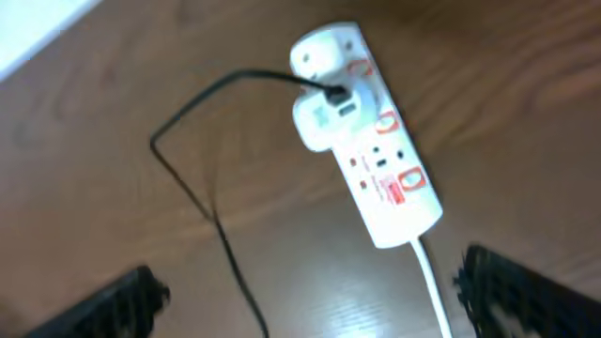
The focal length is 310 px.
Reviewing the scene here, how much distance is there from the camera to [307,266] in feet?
1.029

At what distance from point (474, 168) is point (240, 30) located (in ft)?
0.902

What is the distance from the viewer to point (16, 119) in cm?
45.5

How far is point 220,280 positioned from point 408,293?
20.3 cm

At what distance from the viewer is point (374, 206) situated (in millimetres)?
267

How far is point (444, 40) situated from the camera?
272 mm

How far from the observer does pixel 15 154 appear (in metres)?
0.457

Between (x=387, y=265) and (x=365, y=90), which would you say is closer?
(x=365, y=90)

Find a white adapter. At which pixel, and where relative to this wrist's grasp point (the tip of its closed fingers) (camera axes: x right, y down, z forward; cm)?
(324,112), offset (2.2, -7.9, 15.1)

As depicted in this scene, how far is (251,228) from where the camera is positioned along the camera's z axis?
1.095ft

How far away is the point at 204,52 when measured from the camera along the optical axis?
1.150ft

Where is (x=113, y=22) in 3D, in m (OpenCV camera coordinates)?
(-0.241, -0.190, 0.394)

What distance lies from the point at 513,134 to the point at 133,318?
0.964ft

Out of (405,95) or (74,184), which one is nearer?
(405,95)

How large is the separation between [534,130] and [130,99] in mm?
435

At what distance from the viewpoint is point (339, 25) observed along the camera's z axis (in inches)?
10.77

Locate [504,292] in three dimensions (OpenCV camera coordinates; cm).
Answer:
(5.0, 3.0, 7.3)

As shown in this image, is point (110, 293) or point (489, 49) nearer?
point (110, 293)
